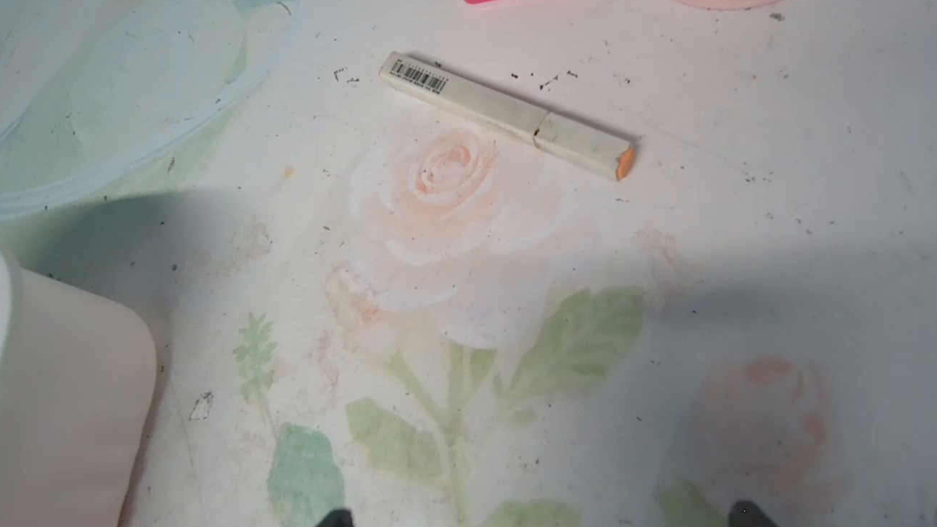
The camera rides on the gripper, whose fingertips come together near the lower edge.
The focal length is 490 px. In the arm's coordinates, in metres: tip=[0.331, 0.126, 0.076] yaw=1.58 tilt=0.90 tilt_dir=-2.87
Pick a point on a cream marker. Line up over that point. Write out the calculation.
Cream marker: at (502, 110)
Spot straight below the gripper: (597, 503)
Offset right in the picture: about -0.032 m
Offset up in the picture: about 0.139 m
Picture right, in the arm's axes = (cos(yaw), sin(yaw)) = (cos(1.58), sin(1.58)) = (-0.009, 1.000)
Picture up, in the arm's axes = (-sin(yaw), cos(yaw)) = (-1.000, -0.009)
Move = offset right * picture right + offset up * picture up = -0.032 * (-0.009, 1.000) + 0.139 * (-1.000, -0.009) = (-0.139, -0.033) m
Target = tip + move = (0.331, 0.126) + (-0.139, -0.033) = (0.192, 0.093) m
Length of the move = sqrt((-0.139)^2 + (-0.033)^2) = 0.143 m
Lined up before the move (within 0.02 m)? 0.143 >= 0.02, so no
